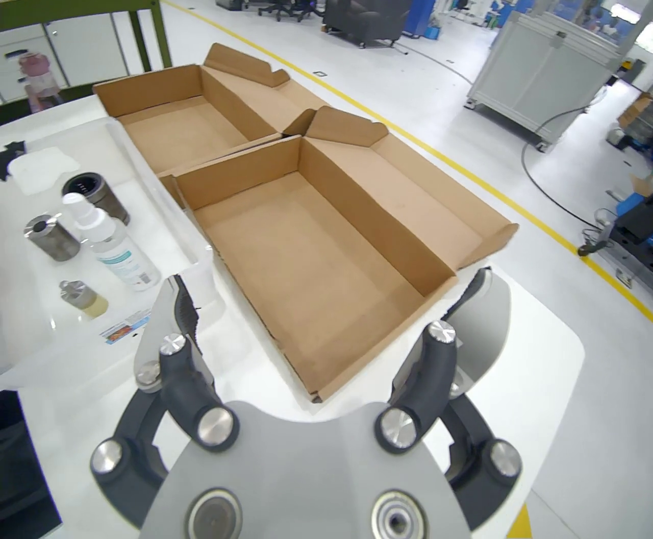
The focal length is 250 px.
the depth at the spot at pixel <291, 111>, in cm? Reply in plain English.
53.8 cm.
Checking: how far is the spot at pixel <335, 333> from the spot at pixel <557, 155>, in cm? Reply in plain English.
roughly 317.5 cm
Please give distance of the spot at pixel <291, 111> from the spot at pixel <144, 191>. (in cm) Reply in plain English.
Roughly 34.7 cm in a straight line.
